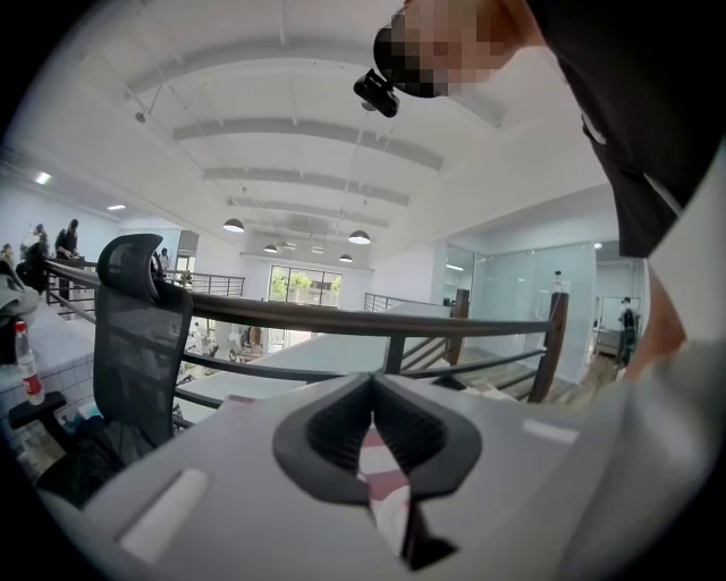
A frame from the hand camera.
Q1. Is the point at 402,187 farther from the camera than the point at 280,363?
A1. Yes.

Q2. Is the point at 275,360 farther from the camera than the point at 446,218?
A2. No.

Q3. Is the point at 236,199 farther from the camera than the point at 439,200?
A3. Yes.

Q4. Distance from the point at 446,218 to the point at 236,199?
A4. 5.39 meters.

Q5. What's the distance from my viewpoint to the point at 524,255?
A5. 2.80 meters.

